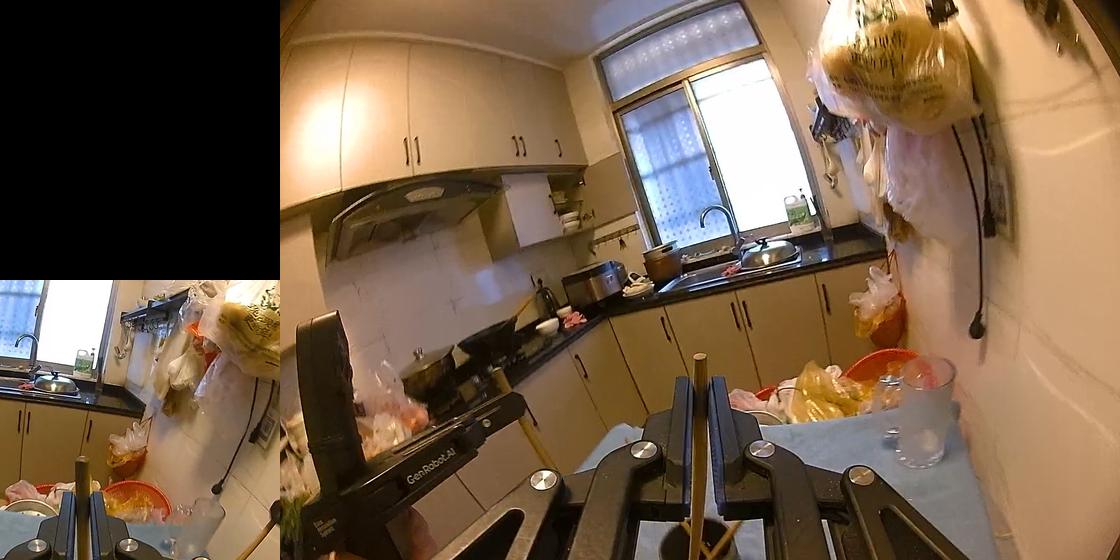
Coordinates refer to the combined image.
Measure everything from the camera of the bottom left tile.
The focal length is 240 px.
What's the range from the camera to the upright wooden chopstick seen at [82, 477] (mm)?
approximately 103 millimetres

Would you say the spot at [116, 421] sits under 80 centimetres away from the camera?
no

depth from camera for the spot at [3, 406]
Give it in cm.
approximately 118.1 centimetres

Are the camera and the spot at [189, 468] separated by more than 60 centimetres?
yes

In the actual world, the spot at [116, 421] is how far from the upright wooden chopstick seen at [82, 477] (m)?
approximately 1.327 metres

